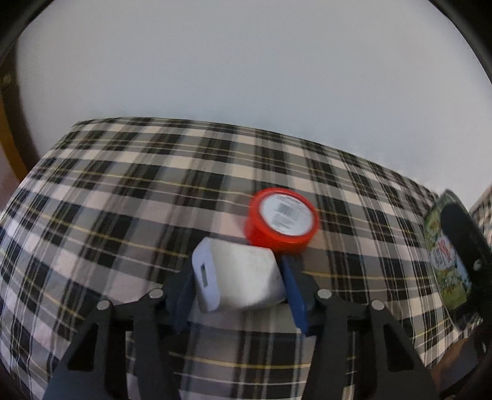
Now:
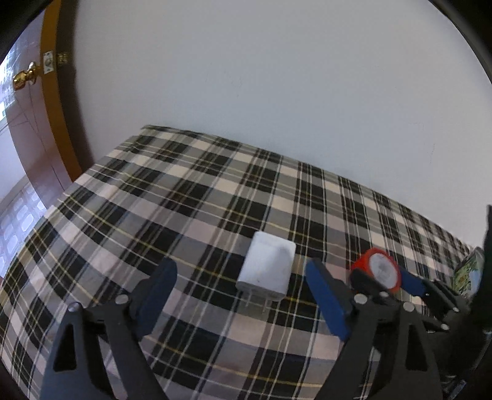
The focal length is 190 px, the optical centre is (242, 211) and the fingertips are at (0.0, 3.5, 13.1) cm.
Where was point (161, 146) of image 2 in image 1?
[112, 137]
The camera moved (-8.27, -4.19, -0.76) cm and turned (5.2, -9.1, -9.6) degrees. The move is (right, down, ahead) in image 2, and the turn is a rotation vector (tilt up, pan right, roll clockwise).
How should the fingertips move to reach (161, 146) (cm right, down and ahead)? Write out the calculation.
In image 1: (112, 137)
Lens distortion: too large to triangulate
Depth ≈ 26.1 cm
Right of the camera ≈ -12.3 cm
Down from the camera ≈ -10.0 cm
Offset = (right, down, depth) − fingertips = (-12.3, -10.0, 26.1) − (0.0, 3.5, 13.1) = (-12.3, -13.5, 13.0) cm
Would closing now pinch that exact spot? no
